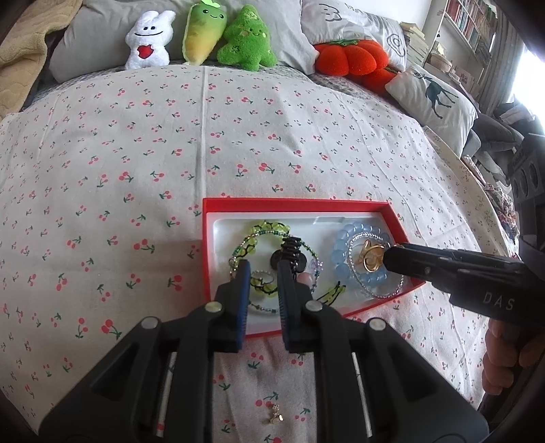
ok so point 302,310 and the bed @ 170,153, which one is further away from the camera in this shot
The bed @ 170,153.

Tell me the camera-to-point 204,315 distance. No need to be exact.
About 7 cm.

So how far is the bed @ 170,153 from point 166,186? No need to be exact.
About 5 cm.

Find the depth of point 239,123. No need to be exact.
About 28 cm.

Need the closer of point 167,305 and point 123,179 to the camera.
Point 167,305.

